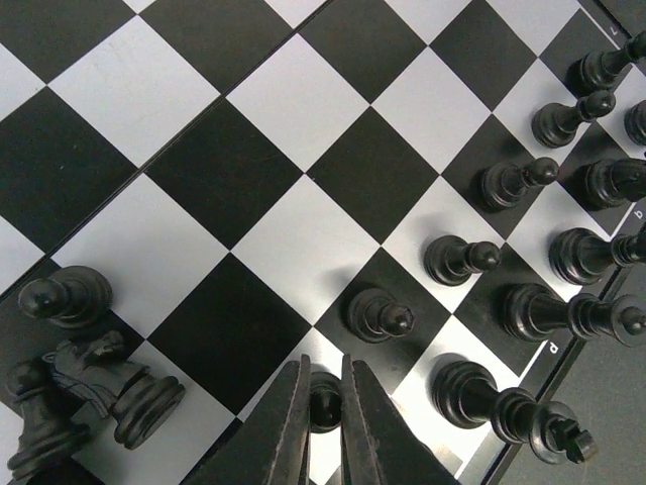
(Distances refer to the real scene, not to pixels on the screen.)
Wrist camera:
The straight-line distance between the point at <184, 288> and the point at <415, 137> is 8.4cm.
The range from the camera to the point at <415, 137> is 12.7cm.
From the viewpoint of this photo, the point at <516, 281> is 13.0cm away.
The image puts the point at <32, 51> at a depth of 10.3cm.
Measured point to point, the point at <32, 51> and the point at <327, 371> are 11.7cm apart.
